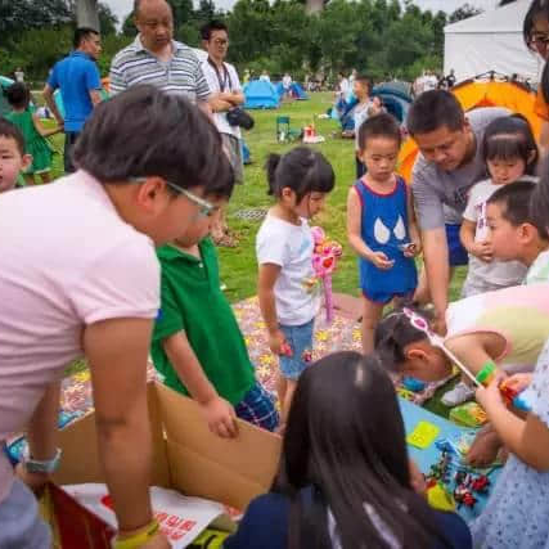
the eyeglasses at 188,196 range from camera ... 1.008 metres
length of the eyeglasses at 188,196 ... 0.130 metres
